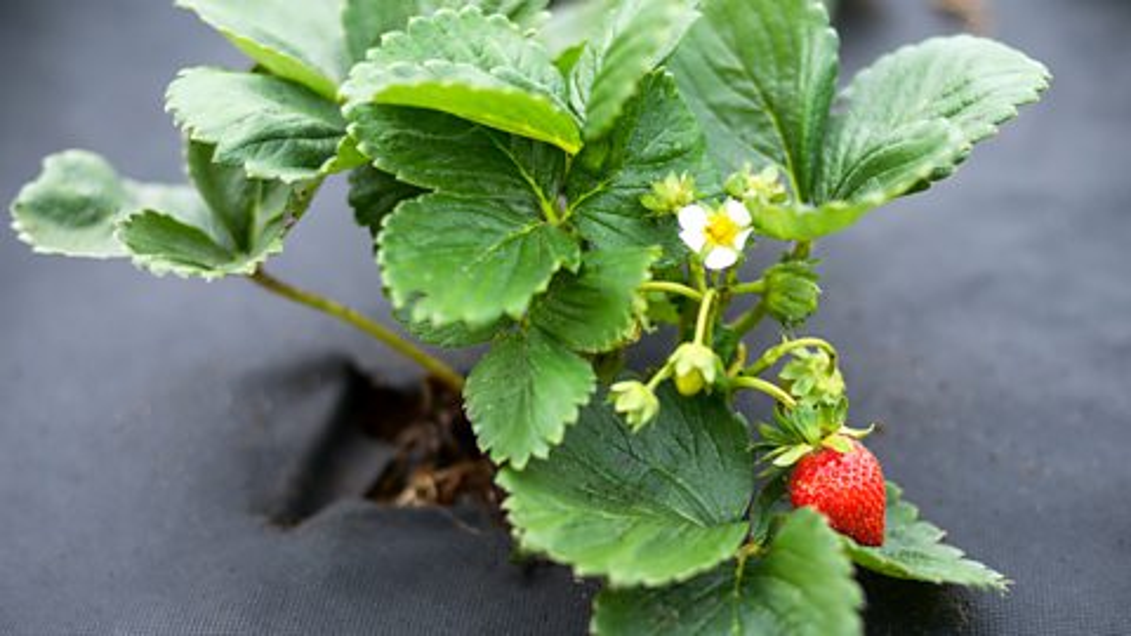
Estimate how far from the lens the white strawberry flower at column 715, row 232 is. around 60.0 cm
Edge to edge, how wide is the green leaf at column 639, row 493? around 5.9 cm
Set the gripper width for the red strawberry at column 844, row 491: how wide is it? around 3.2 cm
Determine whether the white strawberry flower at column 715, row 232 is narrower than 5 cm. yep
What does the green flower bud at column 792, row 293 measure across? around 1.6 cm
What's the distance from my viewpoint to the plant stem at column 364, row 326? around 71.9 cm
